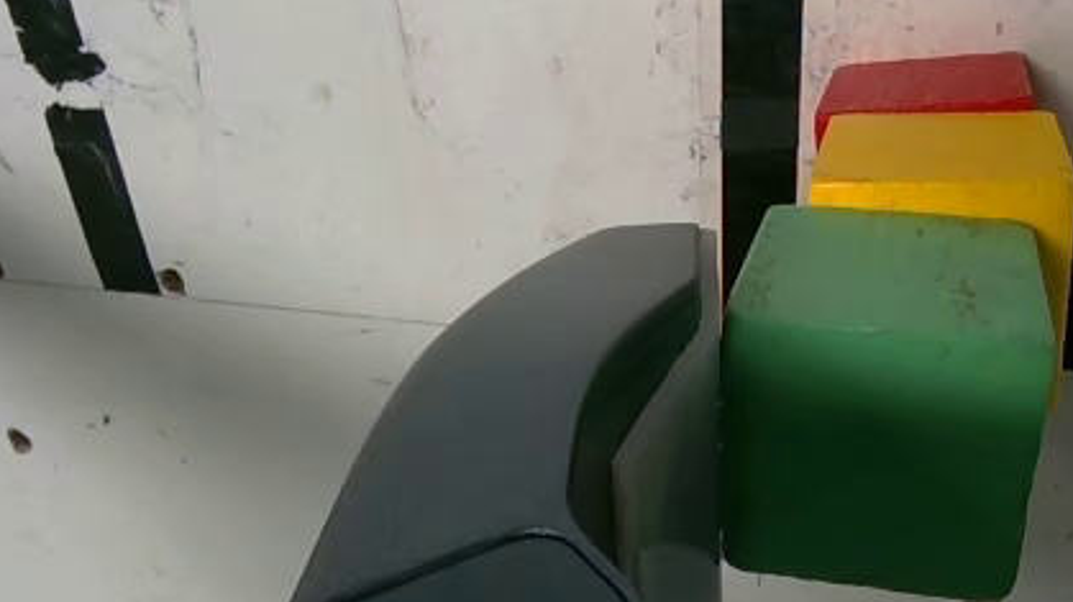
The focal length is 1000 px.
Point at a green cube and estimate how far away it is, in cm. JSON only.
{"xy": [884, 403], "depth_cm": 11.6}
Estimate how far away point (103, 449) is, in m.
0.331
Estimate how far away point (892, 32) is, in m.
0.213
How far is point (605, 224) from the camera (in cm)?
25.1
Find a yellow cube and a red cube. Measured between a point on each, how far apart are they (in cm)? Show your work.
Yellow cube: pixel (956, 154), depth: about 15.7 cm
Red cube: pixel (925, 80), depth: about 19.6 cm
Gap across the image: about 2.3 cm
Depth gap = 19.6 - 15.7 = 3.9 cm
Distance = sqrt(gap across the image^2 + depth gap^2) = sqrt(2.3^2 + 3.9^2) = 4.5 cm
